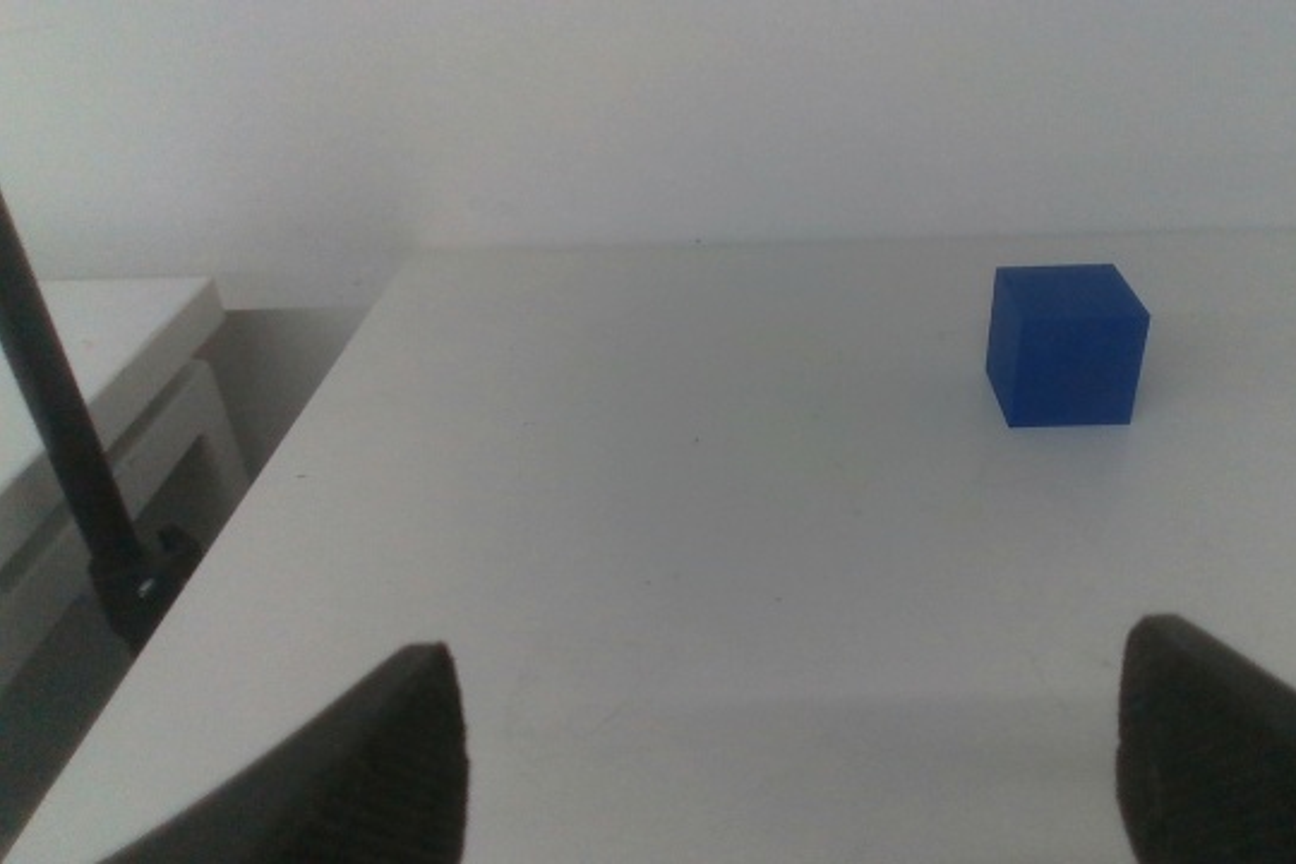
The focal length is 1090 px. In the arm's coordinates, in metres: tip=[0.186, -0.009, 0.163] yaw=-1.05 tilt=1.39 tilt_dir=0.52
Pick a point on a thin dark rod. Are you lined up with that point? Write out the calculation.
Thin dark rod: pixel (85, 469)
Spot straight below the gripper: below the picture
Offset right in the picture ≈ -0.282 m
Offset up in the picture ≈ 0.292 m
Picture right, in the arm's axes = (cos(yaw), sin(yaw)) = (cos(-1.05), sin(-1.05)) = (0.498, -0.867)
Picture up, in the arm's axes = (-sin(yaw), cos(yaw)) = (0.867, 0.498)
Move = offset right * picture right + offset up * picture up = -0.282 * (0.498, -0.867) + 0.292 * (0.867, 0.498) = (0.113, 0.390) m
Target = tip + move = (0.186, -0.009) + (0.113, 0.390) = (0.299, 0.381) m
Distance to move = sqrt(0.113^2 + 0.390^2) = 0.406 m
Lined up (within 0.02 m)? 0.406 >= 0.02, so no
